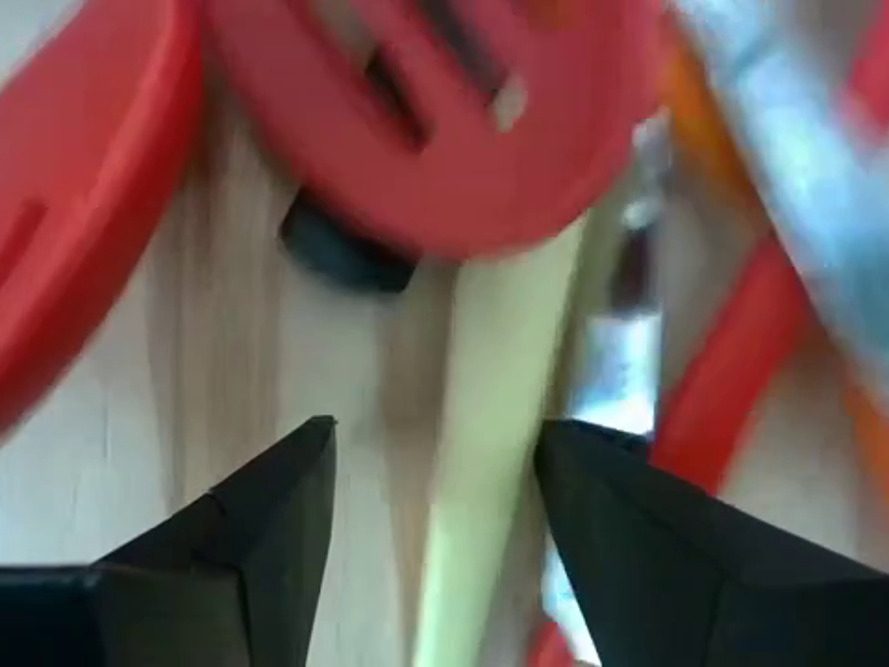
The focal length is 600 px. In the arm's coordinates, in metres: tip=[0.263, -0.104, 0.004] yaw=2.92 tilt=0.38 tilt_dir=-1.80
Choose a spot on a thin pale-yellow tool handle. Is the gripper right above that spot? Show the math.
Thin pale-yellow tool handle: at (488, 401)
Where the gripper would land: (440, 444)
Offset right in the image ≈ 0.008 m
Offset up in the image ≈ 0.008 m
Image right, in the arm's axes = (cos(yaw), sin(yaw)) = (cos(2.92), sin(2.92)) = (-0.976, 0.220)
Image up, in the arm's axes = (-sin(yaw), cos(yaw)) = (-0.220, -0.976)
Move = offset right × image right + offset up × image up = 0.008 × (-0.976, 0.220) + 0.008 × (-0.220, -0.976) = (-0.010, -0.006) m
Goal = tip + move = (0.263, -0.104) + (-0.010, -0.006) = (0.253, -0.110) m
Distance to move = √((-0.010)² + (-0.006)²) = 0.012 m
Lined up (within 0.02 m)? 0.012 < 0.02, so yes
